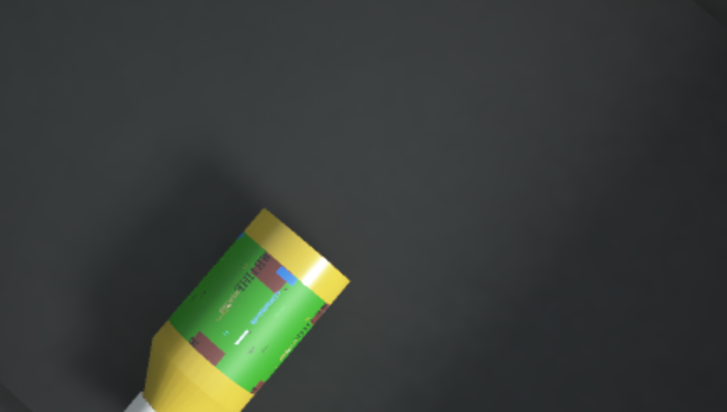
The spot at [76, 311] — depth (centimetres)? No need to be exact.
around 61 centimetres

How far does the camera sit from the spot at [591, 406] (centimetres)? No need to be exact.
around 62 centimetres

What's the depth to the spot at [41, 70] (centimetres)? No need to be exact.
around 62 centimetres

